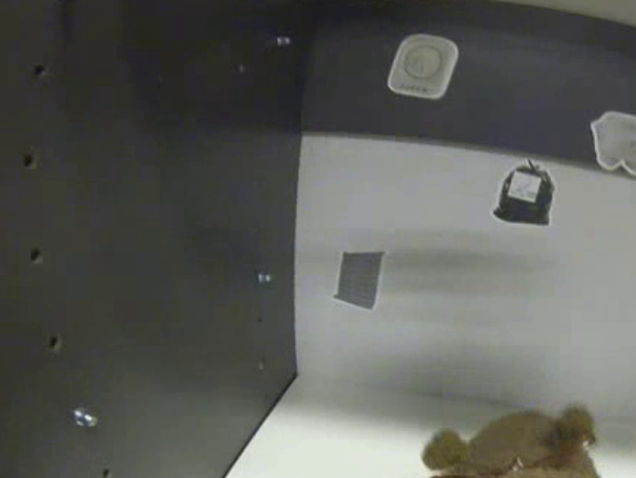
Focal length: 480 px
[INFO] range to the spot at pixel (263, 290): 11.8 in.
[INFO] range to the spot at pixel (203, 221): 8.7 in.
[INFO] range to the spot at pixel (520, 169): 11.0 in.
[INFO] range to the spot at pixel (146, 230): 7.1 in.
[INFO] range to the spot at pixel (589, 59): 9.7 in.
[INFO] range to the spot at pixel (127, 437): 6.5 in.
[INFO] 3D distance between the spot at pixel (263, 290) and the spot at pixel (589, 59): 10.5 in.
